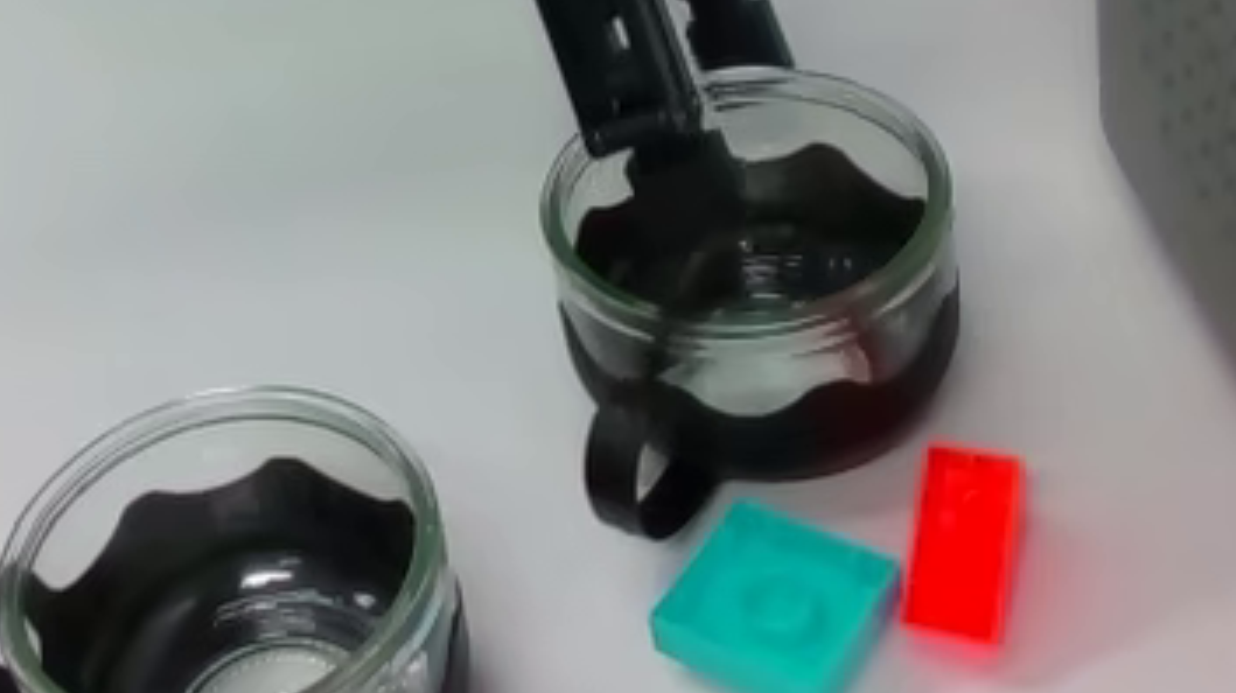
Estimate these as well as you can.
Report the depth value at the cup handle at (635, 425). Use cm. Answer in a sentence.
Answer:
The cup handle at (635, 425) is at a depth of 37.5 centimetres.
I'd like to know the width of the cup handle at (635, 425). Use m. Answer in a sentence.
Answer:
The estimated width of the cup handle at (635, 425) is 0.020 metres.
